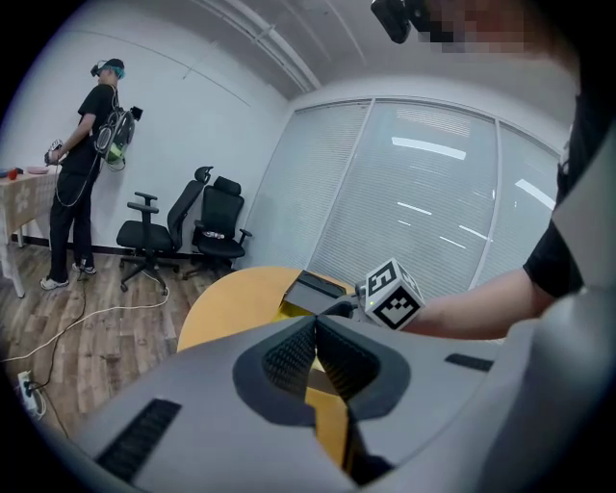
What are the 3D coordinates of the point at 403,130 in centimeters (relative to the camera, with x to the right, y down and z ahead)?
(73.4, -90.2, 83.8)

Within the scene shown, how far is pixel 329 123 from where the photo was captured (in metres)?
1.22

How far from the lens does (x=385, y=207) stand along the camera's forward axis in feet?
3.00

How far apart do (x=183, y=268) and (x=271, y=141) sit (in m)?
1.99

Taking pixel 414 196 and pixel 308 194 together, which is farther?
pixel 308 194

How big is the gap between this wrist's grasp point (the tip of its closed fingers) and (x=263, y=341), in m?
0.05

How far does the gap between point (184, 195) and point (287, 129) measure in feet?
4.71

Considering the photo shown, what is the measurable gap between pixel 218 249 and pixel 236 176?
95.7 centimetres

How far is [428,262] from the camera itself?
74.2cm

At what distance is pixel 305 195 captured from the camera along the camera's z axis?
1.30 meters

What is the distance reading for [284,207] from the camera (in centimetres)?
143.1

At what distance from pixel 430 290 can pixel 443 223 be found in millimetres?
416

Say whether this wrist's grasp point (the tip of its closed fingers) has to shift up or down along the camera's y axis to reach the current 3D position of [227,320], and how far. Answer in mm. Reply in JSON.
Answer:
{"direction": "down", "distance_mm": 122}

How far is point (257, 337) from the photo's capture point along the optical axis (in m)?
0.08

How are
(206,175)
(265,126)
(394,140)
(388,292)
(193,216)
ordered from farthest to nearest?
(265,126) > (193,216) > (206,175) > (394,140) > (388,292)

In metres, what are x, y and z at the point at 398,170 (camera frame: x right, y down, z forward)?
(0.631, -0.531, 0.869)

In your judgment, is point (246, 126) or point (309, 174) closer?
point (309, 174)

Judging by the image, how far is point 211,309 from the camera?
300 mm

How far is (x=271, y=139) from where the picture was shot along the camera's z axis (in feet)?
5.62

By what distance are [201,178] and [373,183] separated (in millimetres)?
1456

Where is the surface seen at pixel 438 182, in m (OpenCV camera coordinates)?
(0.841, -0.415, 0.721)

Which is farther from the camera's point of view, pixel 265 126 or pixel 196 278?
pixel 265 126

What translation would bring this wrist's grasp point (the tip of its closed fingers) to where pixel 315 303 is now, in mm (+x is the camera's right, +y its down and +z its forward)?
(9, 122, 310)

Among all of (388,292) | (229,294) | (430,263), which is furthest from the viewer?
(430,263)

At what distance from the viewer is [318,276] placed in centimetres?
60.0

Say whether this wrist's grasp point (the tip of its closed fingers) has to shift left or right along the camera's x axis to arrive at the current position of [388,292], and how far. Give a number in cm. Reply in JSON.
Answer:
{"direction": "right", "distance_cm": 9.7}

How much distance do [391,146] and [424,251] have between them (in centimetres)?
80.9
